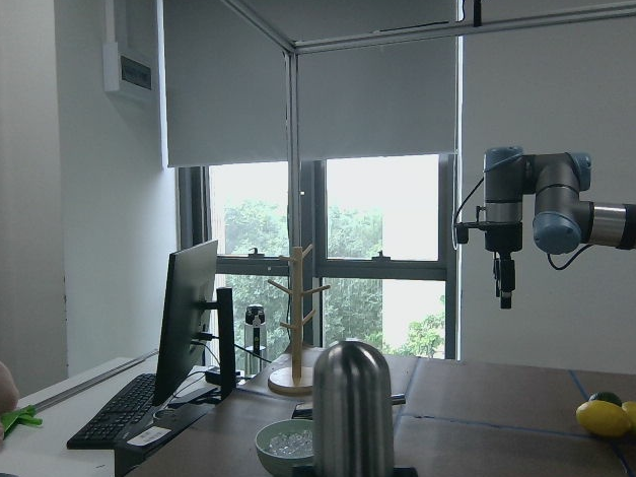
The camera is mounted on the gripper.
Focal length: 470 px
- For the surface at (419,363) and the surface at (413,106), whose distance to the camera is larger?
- Looks like the surface at (413,106).
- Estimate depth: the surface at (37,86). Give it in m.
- 2.19 m or so.
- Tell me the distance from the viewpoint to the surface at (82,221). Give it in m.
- I'd say 2.30 m.
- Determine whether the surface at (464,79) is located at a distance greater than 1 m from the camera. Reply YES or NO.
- YES.
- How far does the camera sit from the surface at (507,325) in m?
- The depth is 2.17 m.
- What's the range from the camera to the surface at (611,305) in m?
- Maybe 2.04 m.
